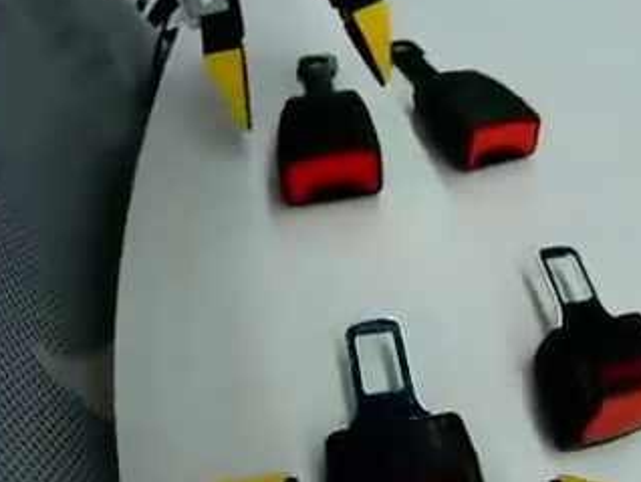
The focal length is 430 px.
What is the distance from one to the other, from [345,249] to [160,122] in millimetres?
187

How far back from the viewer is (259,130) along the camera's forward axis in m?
0.274

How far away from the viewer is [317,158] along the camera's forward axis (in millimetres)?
204

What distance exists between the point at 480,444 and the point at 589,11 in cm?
52.0

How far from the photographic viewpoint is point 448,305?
0.182 metres

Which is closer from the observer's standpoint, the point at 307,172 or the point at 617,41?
the point at 307,172

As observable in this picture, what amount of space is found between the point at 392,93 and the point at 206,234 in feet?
0.521

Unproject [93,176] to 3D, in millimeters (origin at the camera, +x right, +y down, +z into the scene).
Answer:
(-156, -45, 260)

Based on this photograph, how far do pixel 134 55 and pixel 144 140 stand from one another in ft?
0.378

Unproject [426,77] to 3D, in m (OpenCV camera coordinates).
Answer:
(0.064, -0.106, 0.254)

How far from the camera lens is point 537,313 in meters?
0.173

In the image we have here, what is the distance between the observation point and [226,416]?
165 mm

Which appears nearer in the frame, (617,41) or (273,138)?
(273,138)

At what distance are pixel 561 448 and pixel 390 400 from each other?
0.236 feet

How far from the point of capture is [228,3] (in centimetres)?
20.4

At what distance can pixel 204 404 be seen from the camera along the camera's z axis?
16.9cm

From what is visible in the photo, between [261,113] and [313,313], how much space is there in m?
0.158

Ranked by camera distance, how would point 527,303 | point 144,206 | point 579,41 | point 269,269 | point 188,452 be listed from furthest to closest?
point 579,41 > point 144,206 > point 269,269 > point 527,303 > point 188,452

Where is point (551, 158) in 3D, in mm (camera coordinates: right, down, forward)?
(140, -54, 233)

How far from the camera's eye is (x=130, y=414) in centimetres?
16.9

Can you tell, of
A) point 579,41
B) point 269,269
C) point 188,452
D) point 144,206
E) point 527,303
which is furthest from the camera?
point 579,41

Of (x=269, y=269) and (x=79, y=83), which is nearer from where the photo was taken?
(x=269, y=269)

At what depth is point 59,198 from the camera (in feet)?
0.733
